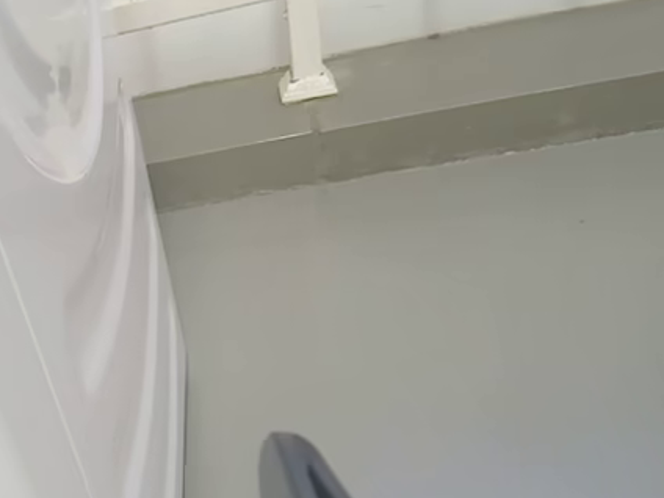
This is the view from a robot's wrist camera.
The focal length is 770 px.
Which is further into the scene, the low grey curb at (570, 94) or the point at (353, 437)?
Looks like the low grey curb at (570, 94).

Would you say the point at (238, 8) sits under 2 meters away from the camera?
Yes

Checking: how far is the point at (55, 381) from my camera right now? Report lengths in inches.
It's about 10 inches away.

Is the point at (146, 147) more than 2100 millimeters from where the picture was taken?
No

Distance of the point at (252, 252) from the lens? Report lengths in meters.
I'd estimate 0.78 meters.

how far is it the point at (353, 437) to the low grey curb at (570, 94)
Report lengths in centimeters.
My estimate is 45 centimeters.

